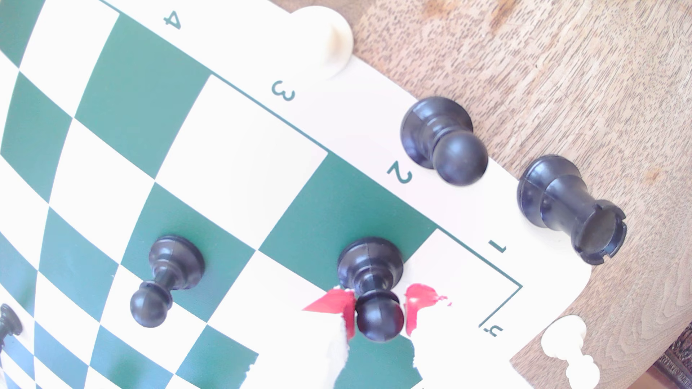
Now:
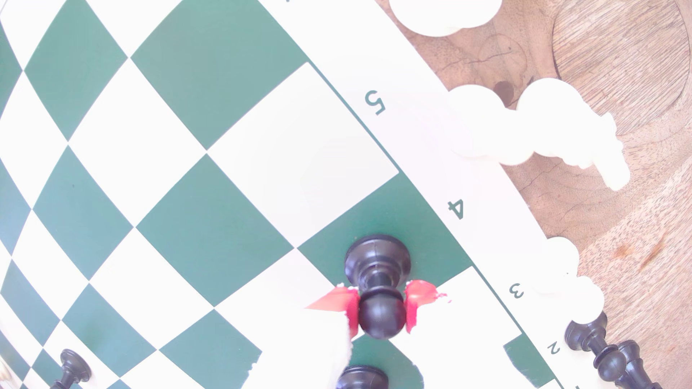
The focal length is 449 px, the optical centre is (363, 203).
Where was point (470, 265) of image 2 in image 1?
[210, 74]
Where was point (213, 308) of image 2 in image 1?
[48, 205]
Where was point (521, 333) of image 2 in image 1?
[327, 153]
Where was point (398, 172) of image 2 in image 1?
[119, 14]
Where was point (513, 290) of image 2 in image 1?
[277, 91]
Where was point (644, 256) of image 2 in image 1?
[489, 12]
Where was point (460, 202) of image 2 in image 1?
[174, 14]
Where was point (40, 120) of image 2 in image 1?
out of view
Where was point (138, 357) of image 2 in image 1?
[32, 285]
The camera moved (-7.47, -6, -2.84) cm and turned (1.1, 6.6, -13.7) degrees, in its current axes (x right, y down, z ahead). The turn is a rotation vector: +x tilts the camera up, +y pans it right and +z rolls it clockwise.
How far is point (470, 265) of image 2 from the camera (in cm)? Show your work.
Same point in image 1: (210, 74)
Lens distortion: too large to triangulate
Depth by eye ≈ 13.0 cm
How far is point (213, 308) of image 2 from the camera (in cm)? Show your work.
Same point in image 1: (48, 205)
Lens distortion: too large to triangulate
Depth by eye ≈ 13.5 cm
